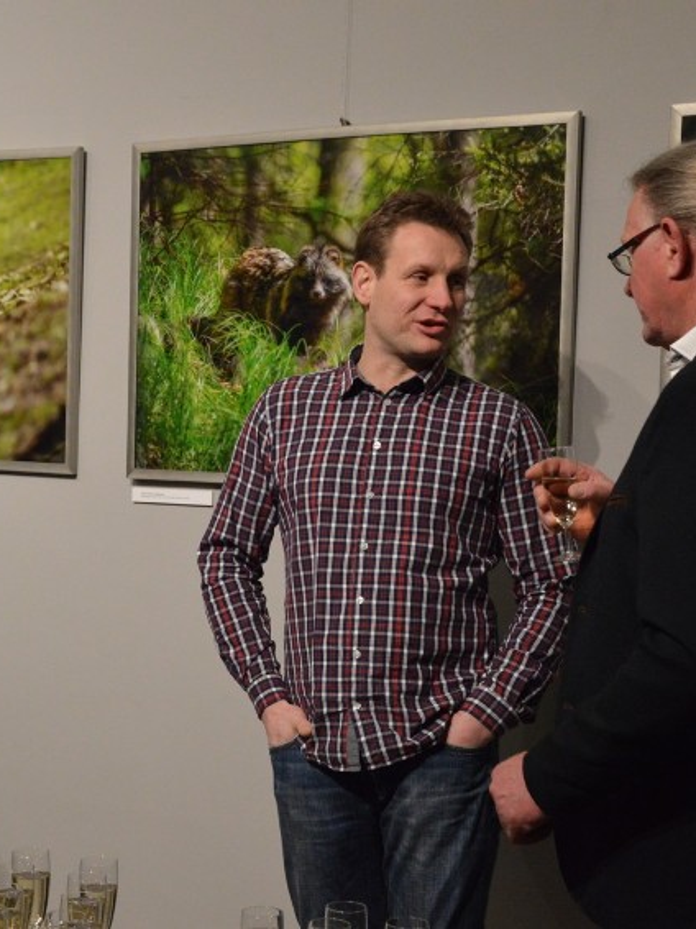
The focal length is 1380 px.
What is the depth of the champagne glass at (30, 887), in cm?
178.7
